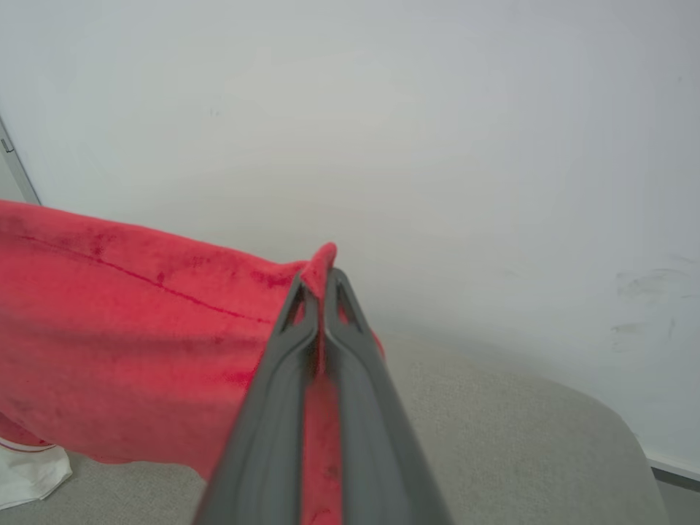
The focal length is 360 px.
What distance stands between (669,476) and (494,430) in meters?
0.572

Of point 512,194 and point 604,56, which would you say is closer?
point 604,56

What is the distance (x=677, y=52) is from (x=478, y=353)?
1.754ft

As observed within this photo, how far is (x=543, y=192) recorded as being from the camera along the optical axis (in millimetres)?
542

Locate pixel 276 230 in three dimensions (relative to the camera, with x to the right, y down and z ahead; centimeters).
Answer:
(-15.1, -6.7, 72.1)

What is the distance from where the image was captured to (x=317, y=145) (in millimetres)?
599

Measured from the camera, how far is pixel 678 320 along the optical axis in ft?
1.911

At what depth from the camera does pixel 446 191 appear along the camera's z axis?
0.580 m

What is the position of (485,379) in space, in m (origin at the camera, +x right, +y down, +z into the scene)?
(0.188, 0.164, 0.518)

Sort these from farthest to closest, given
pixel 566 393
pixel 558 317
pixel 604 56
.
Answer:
pixel 558 317, pixel 566 393, pixel 604 56

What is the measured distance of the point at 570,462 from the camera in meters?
0.432

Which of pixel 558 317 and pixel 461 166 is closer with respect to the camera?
pixel 461 166

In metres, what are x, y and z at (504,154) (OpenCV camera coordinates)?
(0.220, -0.155, 0.527)

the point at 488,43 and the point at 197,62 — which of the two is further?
the point at 197,62

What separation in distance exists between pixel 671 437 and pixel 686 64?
2.176 ft

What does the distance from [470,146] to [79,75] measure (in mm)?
771

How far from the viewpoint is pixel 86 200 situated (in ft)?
2.888

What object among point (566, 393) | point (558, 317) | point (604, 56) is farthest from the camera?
point (558, 317)

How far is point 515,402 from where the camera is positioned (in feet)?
1.612

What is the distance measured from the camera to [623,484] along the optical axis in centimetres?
42.4

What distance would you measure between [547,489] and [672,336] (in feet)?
1.249

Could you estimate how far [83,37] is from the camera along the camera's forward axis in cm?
61.2

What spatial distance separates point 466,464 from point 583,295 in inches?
14.17
